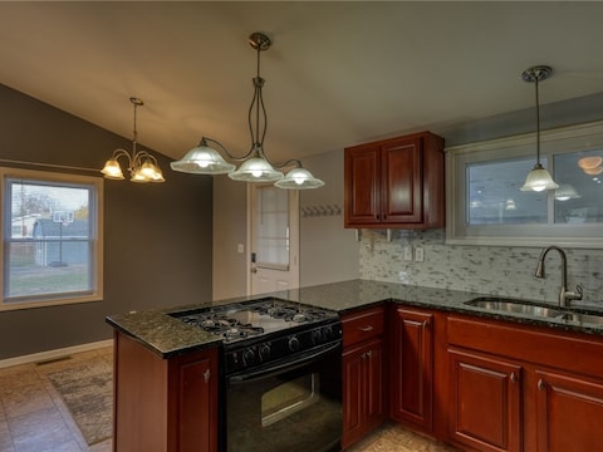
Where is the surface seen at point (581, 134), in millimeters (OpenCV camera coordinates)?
(1770, -580, 2328)

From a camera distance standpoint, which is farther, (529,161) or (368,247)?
(368,247)

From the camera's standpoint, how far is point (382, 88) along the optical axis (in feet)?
8.04

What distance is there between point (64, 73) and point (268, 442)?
3322mm

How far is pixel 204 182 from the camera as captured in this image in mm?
5053

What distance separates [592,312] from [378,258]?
1.49m

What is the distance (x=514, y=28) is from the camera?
1.78 m

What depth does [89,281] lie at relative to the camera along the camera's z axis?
13.2ft

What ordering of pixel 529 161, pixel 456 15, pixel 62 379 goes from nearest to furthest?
pixel 456 15
pixel 529 161
pixel 62 379

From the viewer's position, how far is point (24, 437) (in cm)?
227

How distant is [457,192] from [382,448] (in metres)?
1.92

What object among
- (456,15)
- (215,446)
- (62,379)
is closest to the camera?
(215,446)

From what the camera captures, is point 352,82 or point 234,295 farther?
point 234,295

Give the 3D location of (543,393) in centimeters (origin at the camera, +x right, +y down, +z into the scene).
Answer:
(123, 86, 187)

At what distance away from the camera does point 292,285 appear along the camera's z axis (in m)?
4.02

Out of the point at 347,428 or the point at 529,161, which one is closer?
the point at 347,428

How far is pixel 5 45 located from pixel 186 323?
2804mm

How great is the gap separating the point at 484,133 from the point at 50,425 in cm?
381

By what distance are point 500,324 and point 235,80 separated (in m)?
2.36

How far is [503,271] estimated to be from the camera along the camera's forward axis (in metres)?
2.57

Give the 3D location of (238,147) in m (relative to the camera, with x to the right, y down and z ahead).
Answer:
(-0.73, -0.89, 3.96)

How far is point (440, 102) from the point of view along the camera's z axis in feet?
8.22

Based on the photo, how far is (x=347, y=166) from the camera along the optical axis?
9.99 feet
